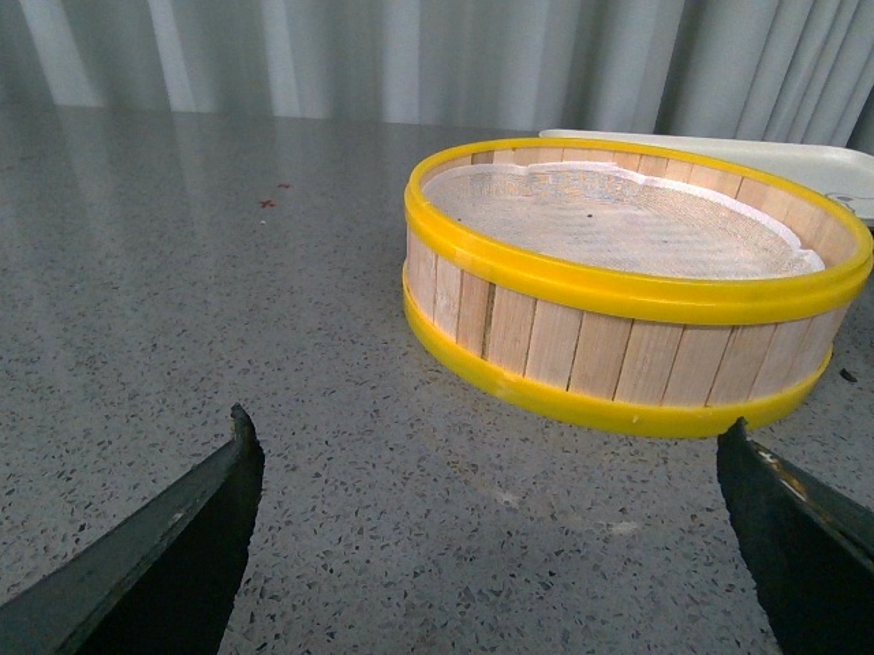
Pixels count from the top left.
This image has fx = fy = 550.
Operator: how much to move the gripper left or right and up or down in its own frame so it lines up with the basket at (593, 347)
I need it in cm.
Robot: 5.0 cm to the right / 3.5 cm down
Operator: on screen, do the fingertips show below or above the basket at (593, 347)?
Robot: below
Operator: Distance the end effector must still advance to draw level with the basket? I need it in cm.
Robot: 9.6 cm
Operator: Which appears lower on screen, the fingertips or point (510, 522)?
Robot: point (510, 522)
